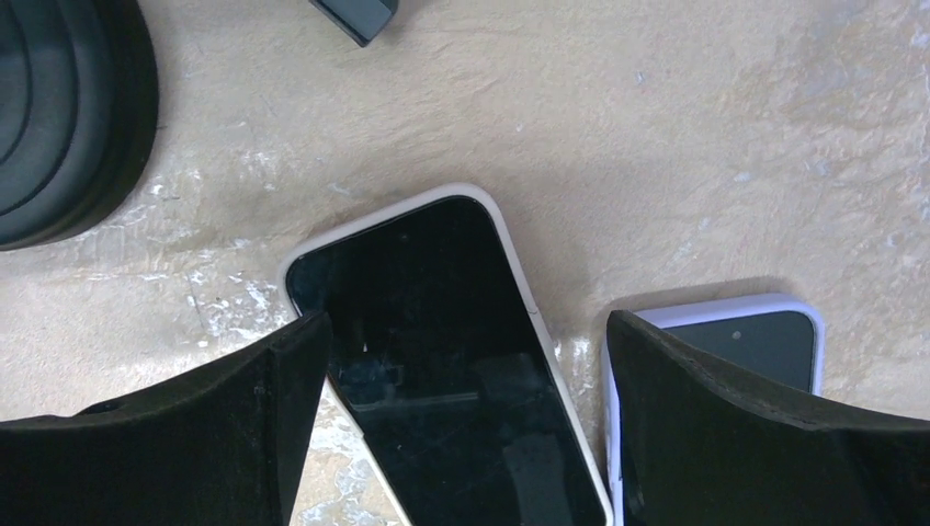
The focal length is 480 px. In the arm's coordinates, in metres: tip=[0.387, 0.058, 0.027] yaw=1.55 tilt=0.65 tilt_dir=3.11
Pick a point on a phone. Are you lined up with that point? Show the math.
Phone: at (446, 382)
Spot straight below the gripper: (468, 313)
Gap right in the picture: about -0.007 m
Gap up in the picture: about -0.025 m
Picture right, in the arm's axes = (cos(yaw), sin(yaw)) = (cos(1.55), sin(1.55)) = (0.021, 1.000)
Picture up, in the arm's axes = (-sin(yaw), cos(yaw)) = (-1.000, 0.021)
Move = gap right * picture right + gap up * picture up = -0.007 * (0.021, 1.000) + (-0.025) * (-1.000, 0.021) = (0.025, -0.008) m
Goal = tip + move = (0.387, 0.058) + (0.025, -0.008) = (0.412, 0.050) m
Length of the move = sqrt(0.025^2 + (-0.008)^2) = 0.026 m
Lined up (within 0.02 m)? 0.026 >= 0.02, so no
